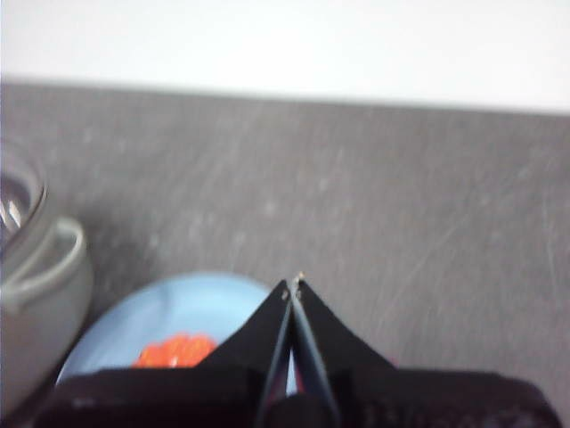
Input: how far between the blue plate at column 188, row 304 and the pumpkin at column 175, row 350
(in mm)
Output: 95 millimetres.
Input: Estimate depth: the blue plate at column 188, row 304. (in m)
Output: 0.388 metres.
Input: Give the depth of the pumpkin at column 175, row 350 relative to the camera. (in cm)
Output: 29.5 centimetres.
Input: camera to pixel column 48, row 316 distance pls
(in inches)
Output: 11.6 inches.
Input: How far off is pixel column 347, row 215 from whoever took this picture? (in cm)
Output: 49.8 centimetres.
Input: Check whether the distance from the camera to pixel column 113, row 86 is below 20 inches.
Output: No.
